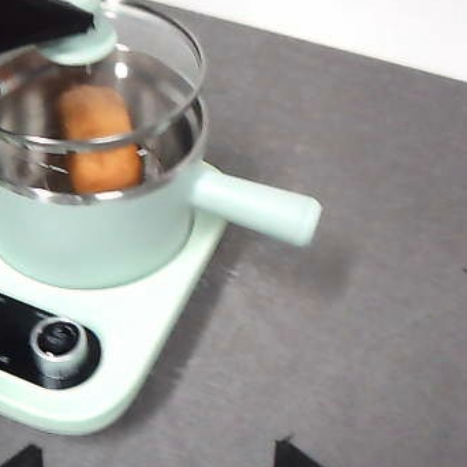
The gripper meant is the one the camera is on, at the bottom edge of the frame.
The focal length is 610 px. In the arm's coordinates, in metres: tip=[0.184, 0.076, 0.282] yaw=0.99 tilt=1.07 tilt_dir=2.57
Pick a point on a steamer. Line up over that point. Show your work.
Steamer: at (83, 216)
Going straight down, the gripper lands: below the image
Error right in the image ~ -0.045 m
Error up in the image ~ 0.218 m
Image right, in the arm's axes = (cos(yaw), sin(yaw)) = (cos(0.99), sin(0.99)) = (0.549, 0.836)
Image up, in the arm's axes = (-sin(yaw), cos(yaw)) = (-0.836, 0.549)
Move = error right * image right + error up * image up = -0.045 * (0.549, 0.836) + 0.218 * (-0.836, 0.549) = (-0.207, 0.082) m
Target = tip + move = (0.184, 0.076) + (-0.207, 0.082) = (-0.023, 0.158) m
Length of the move = sqrt((-0.207)**2 + 0.082**2) = 0.223 m
Already lined up (within 0.02 m)? 0.223 >= 0.02, so no
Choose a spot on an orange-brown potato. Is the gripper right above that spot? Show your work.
Orange-brown potato: at (98, 133)
Going straight down, the gripper lands: below the image
Error right in the image ~ -0.040 m
Error up in the image ~ 0.278 m
Image right, in the arm's axes = (cos(yaw), sin(yaw)) = (cos(0.99), sin(0.99)) = (0.549, 0.836)
Image up, in the arm's axes = (-sin(yaw), cos(yaw)) = (-0.836, 0.549)
Move = error right * image right + error up * image up = -0.040 * (0.549, 0.836) + 0.278 * (-0.836, 0.549) = (-0.254, 0.119) m
Target = tip + move = (0.184, 0.076) + (-0.254, 0.119) = (-0.070, 0.195) m
Length of the move = sqrt((-0.254)**2 + 0.119**2) = 0.280 m
Lined up (within 0.02 m)? 0.280 >= 0.02, so no
